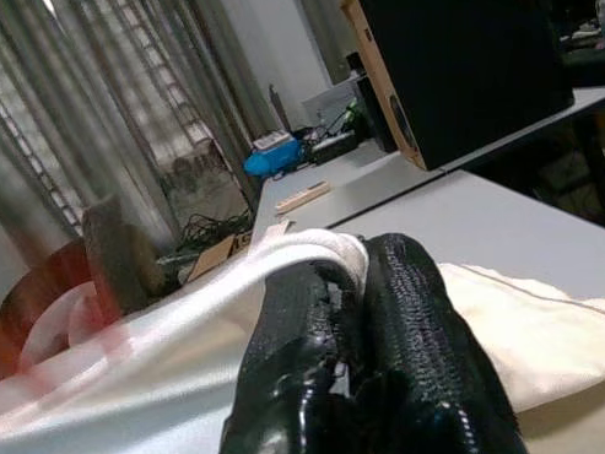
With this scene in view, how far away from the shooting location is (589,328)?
10.02 inches

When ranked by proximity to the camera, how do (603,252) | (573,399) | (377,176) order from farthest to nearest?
(377,176) > (603,252) > (573,399)

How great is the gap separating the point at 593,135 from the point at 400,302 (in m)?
0.953

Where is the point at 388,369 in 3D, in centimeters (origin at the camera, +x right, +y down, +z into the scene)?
(1.1, 1.8, 6.2)

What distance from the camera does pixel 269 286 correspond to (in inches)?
2.95

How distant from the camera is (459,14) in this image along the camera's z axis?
0.803 meters

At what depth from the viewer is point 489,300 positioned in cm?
31.8

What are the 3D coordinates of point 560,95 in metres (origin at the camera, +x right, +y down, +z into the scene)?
(0.439, -0.225, 0.829)

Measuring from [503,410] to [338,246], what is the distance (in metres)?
0.035

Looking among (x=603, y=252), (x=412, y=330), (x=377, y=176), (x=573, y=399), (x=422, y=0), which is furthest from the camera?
(x=377, y=176)

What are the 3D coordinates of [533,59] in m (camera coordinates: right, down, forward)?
(0.387, -0.281, 0.816)

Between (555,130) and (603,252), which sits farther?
(555,130)

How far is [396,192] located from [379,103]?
1.166 feet

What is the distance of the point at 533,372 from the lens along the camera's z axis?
0.233m

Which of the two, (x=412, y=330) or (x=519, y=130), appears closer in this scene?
(x=412, y=330)

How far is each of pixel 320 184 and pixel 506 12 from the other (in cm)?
48.8

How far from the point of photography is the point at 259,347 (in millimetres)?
65

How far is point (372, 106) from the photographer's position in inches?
44.40

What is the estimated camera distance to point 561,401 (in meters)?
0.255

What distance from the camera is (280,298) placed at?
7.1 centimetres

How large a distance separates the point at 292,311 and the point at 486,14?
0.874 m

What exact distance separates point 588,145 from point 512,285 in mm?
660
